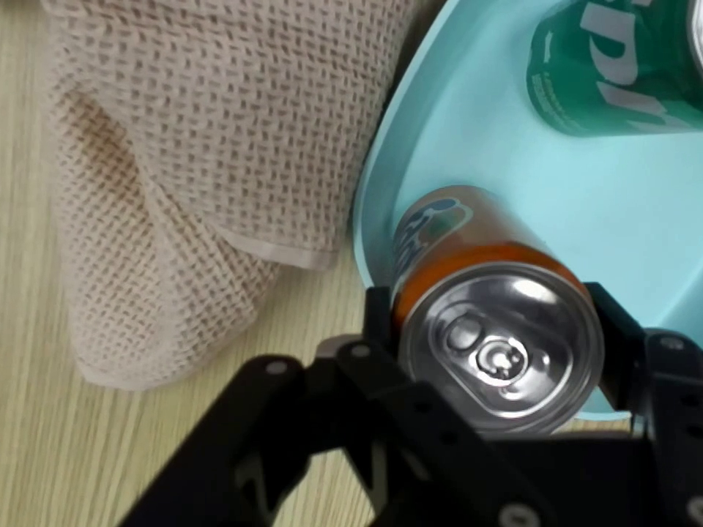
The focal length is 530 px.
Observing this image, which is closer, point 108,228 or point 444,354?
point 444,354

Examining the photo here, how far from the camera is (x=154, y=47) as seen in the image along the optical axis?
6.13 inches

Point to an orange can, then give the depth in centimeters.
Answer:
(499, 343), 14.1 centimeters

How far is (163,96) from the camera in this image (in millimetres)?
159

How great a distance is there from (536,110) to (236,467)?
0.638ft

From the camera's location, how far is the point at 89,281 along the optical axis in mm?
219

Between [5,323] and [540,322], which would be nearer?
[540,322]

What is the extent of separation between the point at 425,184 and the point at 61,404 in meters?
0.195

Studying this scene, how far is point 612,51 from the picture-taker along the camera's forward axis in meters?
0.148

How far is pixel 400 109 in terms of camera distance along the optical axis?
19.9 cm

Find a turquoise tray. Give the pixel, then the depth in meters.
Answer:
(645, 219), 0.240 meters

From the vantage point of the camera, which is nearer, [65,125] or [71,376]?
[65,125]

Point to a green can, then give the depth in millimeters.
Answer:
[666, 66], 129 millimeters

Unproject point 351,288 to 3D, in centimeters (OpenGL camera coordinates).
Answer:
(0.0, -1.2, -24.6)

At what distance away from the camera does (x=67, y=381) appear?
0.253 metres

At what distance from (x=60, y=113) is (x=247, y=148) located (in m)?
0.080

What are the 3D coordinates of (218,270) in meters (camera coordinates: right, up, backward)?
(-0.047, -0.002, -0.192)

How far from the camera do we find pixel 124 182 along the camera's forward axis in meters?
0.215

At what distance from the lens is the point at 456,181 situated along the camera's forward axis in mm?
230

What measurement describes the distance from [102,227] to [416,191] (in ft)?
0.417
